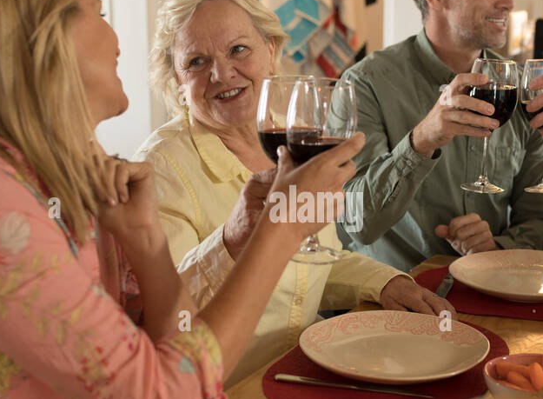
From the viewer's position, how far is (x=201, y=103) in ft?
6.19

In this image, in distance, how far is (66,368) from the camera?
1005mm

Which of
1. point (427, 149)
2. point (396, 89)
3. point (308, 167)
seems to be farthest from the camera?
point (396, 89)

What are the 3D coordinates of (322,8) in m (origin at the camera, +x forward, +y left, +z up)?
(3.53, -0.19, 0.71)

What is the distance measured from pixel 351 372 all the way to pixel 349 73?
1.44 m

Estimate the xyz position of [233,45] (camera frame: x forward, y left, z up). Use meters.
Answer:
(1.88, 0.07, 0.30)

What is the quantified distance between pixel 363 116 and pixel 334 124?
119cm

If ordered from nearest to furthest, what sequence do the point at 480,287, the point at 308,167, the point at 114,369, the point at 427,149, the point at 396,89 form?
1. the point at 114,369
2. the point at 308,167
3. the point at 480,287
4. the point at 427,149
5. the point at 396,89

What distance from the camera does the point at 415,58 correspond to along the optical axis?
256cm

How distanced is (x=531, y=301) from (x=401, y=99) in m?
0.97

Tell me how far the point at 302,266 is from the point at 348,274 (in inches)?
4.2

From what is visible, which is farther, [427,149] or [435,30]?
[435,30]

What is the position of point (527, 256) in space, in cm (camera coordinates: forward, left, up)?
(188, -52, -12)

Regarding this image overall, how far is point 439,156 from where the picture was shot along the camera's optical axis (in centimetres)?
214

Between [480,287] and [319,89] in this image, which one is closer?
[319,89]

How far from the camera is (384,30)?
11.0ft

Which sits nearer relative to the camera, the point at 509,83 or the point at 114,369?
the point at 114,369

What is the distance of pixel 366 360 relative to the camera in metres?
1.36

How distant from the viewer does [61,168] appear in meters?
1.16

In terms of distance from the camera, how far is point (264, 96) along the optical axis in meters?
1.40

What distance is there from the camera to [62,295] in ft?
3.30

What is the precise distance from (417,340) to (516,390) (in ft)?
1.10

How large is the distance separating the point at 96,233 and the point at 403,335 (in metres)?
0.50
